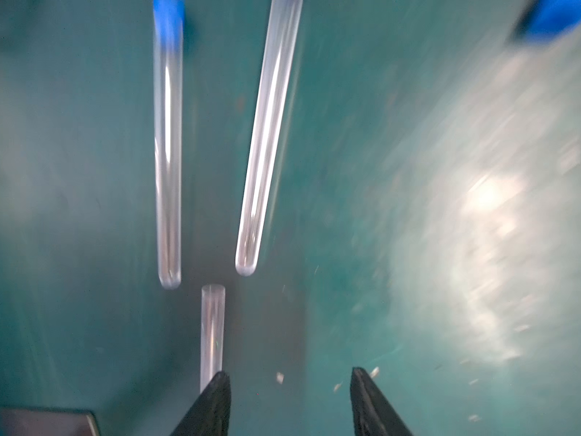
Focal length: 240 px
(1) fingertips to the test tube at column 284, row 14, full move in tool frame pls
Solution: It's 0.2 cm left, 12.7 cm up and 9.8 cm forward.
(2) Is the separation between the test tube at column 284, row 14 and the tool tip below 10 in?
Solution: yes
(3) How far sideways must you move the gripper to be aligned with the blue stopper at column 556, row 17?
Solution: Best guess: 10.7 cm right.
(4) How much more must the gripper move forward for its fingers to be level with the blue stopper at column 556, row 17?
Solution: I'd say 6.3 cm.
